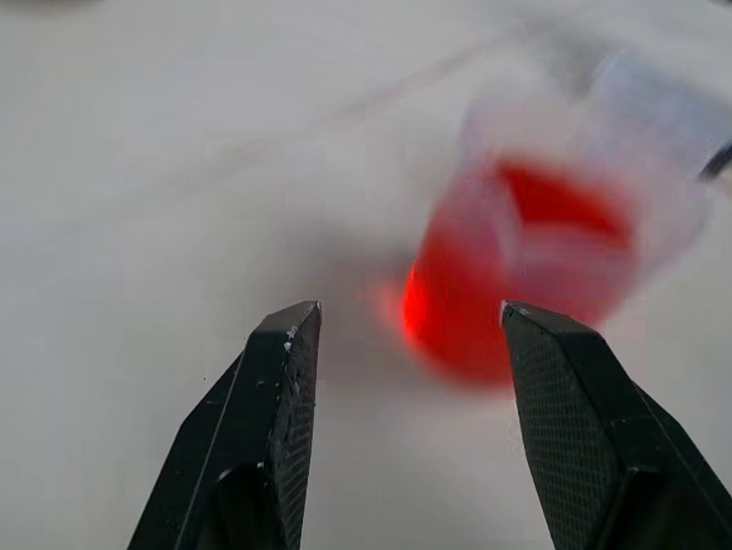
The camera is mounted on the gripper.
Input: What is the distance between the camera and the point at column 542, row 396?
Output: About 8.0 cm.
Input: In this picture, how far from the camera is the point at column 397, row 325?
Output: About 22.9 cm.
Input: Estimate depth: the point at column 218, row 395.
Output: About 6.8 cm.
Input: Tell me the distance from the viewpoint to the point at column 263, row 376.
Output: About 6.8 cm.
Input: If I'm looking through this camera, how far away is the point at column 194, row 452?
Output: About 6.1 cm.
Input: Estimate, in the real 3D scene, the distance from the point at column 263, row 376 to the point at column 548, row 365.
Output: About 4.4 cm.
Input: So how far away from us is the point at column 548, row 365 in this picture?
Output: About 7.7 cm.
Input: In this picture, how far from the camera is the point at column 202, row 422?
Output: About 6.5 cm.
